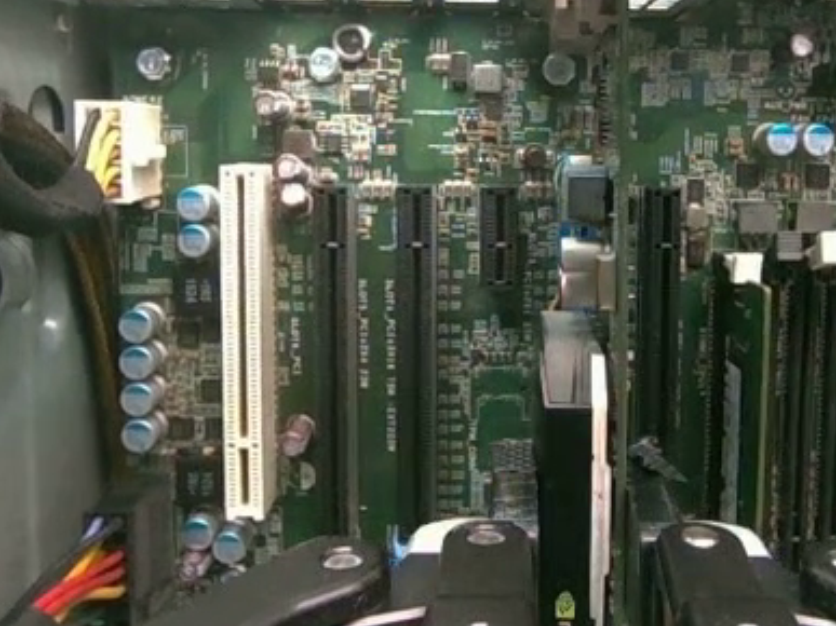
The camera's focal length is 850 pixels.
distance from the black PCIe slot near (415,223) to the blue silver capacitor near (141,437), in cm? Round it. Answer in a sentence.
It's about 9 centimeters.
